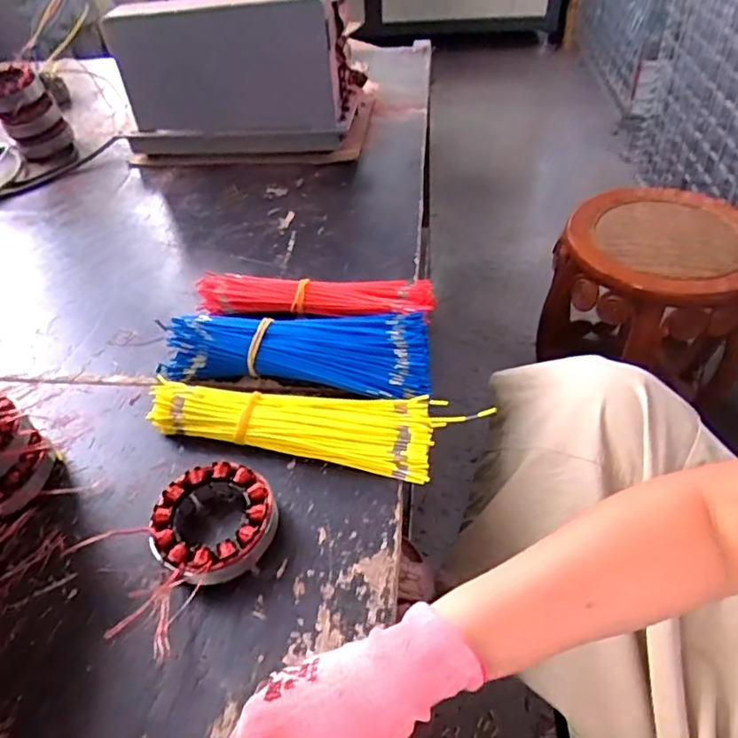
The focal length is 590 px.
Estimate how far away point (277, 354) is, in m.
0.531
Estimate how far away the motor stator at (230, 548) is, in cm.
43.5
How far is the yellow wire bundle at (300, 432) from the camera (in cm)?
49.9
